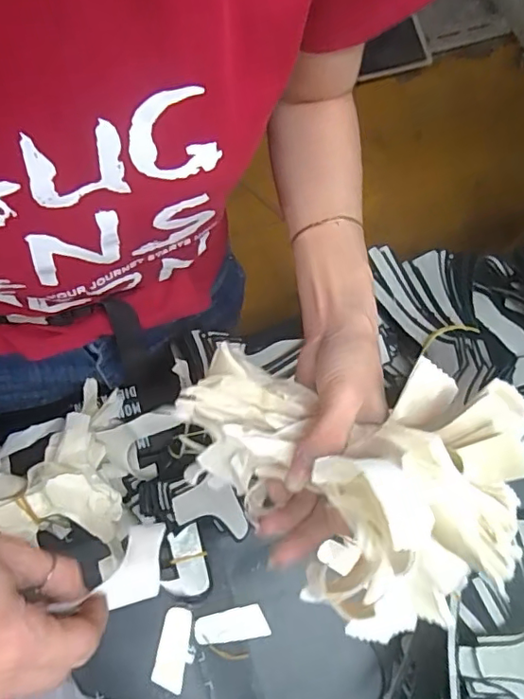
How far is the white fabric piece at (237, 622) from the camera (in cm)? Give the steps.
Edges: (193, 632), (266, 619)
True size: about 7.0 cm
Size in pixels = sqrt((266 - 193)^2 + (632 - 619)^2) = 74 px
Focal length: about 550 px
Depth = focal length * true size / size in pixels = 550 * 7.0 / 74 = 52.0 cm
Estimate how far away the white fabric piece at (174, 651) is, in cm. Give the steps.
Edges: (185, 608), (165, 690)
True size: about 7.9 cm
Size in pixels = sqrt((185 - 165)^2 + (690 - 608)^2) = 84 px
Depth = focal length * true size / size in pixels = 550 * 7.9 / 84 = 51.7 cm
